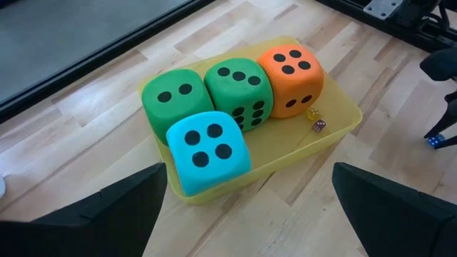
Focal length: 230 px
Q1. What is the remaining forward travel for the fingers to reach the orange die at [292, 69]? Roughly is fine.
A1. 22 centimeters

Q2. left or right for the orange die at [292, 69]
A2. right

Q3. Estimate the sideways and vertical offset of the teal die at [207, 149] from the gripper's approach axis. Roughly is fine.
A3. 3 centimeters left, then 5 centimeters down

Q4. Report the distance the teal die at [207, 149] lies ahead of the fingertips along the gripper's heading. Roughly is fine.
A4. 12 centimeters

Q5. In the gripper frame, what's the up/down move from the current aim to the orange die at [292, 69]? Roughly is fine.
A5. 3 centimeters up

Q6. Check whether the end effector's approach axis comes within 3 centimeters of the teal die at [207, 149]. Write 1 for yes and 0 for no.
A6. 0

